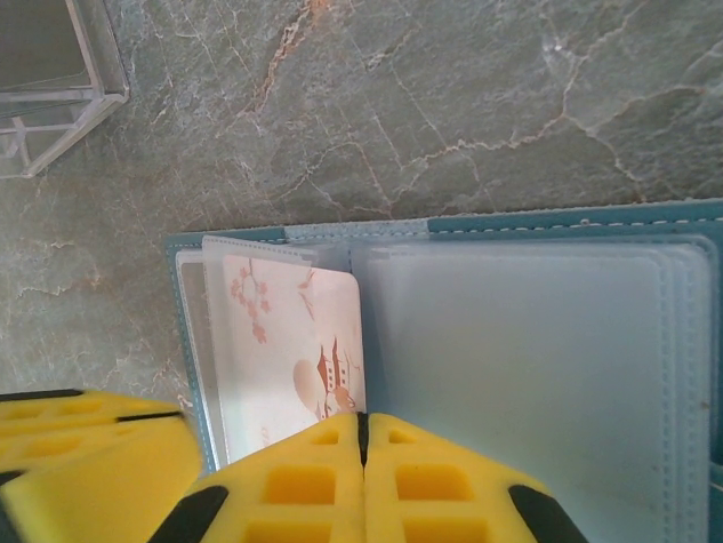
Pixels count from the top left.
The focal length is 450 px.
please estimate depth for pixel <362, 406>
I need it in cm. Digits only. 9.8
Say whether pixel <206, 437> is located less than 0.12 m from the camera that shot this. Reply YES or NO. NO
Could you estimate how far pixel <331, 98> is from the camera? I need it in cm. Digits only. 10.3
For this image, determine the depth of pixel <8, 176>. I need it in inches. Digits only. 7.7
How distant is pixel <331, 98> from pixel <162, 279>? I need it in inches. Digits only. 3.8
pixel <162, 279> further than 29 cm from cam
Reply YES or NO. NO
